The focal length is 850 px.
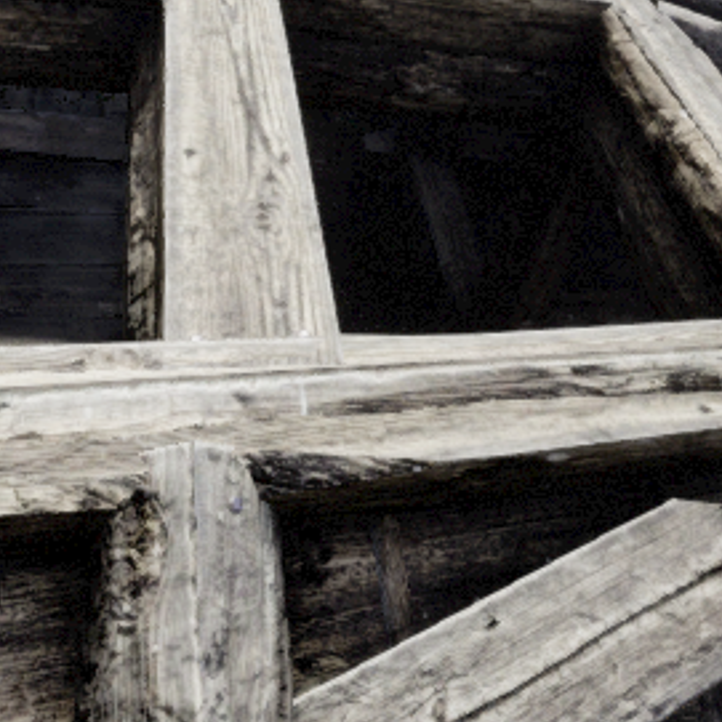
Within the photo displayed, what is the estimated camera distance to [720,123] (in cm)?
338

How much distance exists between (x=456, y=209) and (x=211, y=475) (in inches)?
217

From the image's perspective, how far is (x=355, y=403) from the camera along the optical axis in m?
2.15

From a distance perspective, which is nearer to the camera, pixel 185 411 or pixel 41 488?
pixel 41 488

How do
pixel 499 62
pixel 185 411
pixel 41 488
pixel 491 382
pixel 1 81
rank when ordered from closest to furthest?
pixel 41 488 < pixel 185 411 < pixel 491 382 < pixel 1 81 < pixel 499 62

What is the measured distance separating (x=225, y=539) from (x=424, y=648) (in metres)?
0.50

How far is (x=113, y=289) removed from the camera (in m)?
6.24

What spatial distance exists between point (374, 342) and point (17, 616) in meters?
0.92

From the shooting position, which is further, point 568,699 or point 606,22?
point 606,22

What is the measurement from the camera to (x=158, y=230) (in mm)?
2779

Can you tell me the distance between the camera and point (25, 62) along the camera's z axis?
3.70 m

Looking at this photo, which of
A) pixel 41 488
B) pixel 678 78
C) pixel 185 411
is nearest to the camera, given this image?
pixel 41 488

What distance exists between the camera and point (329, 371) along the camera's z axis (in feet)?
7.18

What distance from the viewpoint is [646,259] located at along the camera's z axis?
378cm

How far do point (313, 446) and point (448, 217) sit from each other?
5258 millimetres

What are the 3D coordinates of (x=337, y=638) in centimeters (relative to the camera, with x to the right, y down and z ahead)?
(-3, 59, 211)

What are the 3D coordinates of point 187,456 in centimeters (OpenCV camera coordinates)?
(-34, 18, 198)

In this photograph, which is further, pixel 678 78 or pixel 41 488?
pixel 678 78

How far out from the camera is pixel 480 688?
2002mm

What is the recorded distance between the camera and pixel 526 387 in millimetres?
2274

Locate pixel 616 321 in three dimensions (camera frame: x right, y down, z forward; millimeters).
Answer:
(2135, -331, 6936)

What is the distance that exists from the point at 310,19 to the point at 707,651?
3.02 meters

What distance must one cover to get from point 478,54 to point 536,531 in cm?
266
